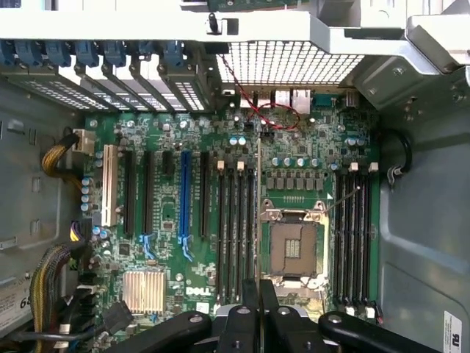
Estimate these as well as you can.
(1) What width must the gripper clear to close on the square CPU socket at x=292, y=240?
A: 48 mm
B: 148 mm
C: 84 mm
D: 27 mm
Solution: A
